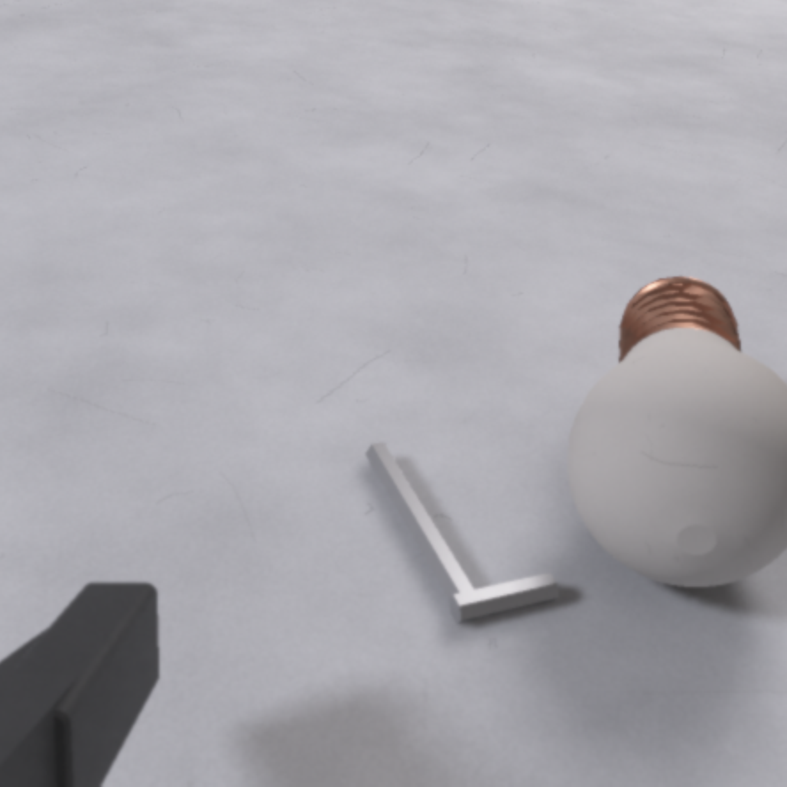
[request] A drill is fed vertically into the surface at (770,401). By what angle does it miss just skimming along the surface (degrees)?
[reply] 61
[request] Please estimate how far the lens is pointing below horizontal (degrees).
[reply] 33
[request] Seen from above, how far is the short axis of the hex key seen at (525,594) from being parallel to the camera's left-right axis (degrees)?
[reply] 24
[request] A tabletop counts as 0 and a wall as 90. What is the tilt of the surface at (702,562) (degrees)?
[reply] 77
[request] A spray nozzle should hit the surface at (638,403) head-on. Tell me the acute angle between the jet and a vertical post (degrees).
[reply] 43
